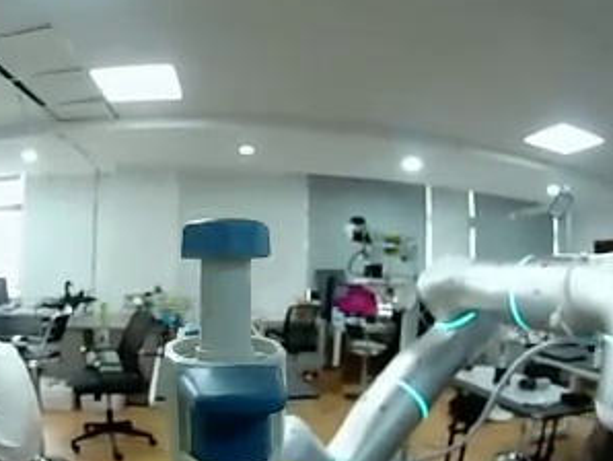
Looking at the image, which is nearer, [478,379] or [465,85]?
[478,379]

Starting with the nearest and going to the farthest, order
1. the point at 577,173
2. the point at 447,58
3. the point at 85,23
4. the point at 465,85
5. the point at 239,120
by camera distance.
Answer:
the point at 85,23, the point at 447,58, the point at 465,85, the point at 239,120, the point at 577,173

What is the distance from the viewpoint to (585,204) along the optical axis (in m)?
5.439

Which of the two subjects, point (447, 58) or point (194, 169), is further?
point (194, 169)

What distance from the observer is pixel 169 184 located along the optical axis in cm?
508.9

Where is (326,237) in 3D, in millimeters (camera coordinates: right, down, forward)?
(249, 88, 5540)

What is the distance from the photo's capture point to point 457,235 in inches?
235.03

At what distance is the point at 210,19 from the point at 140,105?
1446mm

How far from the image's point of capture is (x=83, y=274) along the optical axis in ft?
15.493

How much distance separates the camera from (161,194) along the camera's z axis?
5.053 m

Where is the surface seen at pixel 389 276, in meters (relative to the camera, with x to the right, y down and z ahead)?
(0.464, 0.244, 2.385)

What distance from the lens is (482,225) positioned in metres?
5.979

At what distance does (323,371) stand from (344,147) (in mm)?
2494

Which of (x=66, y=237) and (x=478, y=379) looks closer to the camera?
(x=478, y=379)

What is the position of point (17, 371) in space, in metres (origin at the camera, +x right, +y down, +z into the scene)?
(-1.204, 0.565, 1.470)

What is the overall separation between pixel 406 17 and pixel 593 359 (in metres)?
2.711

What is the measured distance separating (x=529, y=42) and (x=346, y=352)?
3793 millimetres

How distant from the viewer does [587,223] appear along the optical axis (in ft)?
17.235

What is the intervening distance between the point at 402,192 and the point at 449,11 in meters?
3.885

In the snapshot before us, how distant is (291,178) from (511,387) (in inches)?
155.19

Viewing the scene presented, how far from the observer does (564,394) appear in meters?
1.827

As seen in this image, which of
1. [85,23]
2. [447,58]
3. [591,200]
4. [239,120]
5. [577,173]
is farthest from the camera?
[591,200]

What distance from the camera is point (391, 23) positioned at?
2244 mm
